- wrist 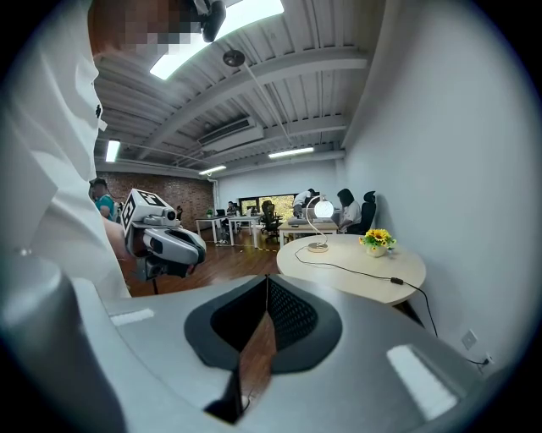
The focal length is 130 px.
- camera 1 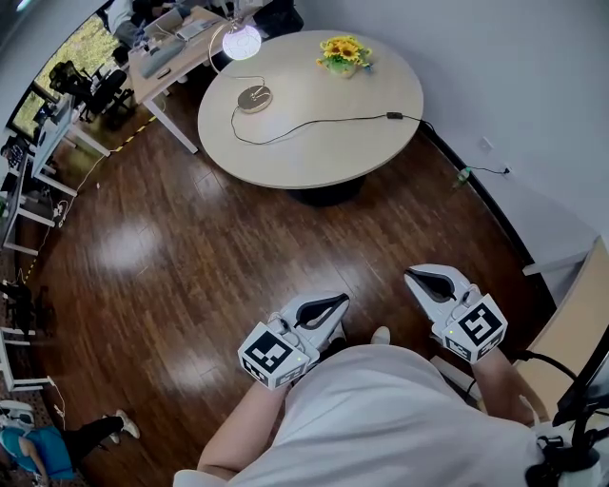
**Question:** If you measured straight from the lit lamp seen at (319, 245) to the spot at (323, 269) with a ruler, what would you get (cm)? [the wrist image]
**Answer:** approximately 30.5 centimeters

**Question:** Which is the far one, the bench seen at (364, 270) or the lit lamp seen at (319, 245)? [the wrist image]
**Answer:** the lit lamp

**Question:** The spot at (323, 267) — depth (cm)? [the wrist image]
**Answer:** approximately 62.5 centimeters

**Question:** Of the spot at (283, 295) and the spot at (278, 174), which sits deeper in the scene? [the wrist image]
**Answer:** the spot at (278, 174)

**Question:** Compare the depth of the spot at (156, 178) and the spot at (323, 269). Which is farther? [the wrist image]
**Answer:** the spot at (156, 178)

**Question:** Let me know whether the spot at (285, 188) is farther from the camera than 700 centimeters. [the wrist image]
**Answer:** nope

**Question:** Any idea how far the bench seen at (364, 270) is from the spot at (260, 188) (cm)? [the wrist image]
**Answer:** approximately 431.4 centimeters

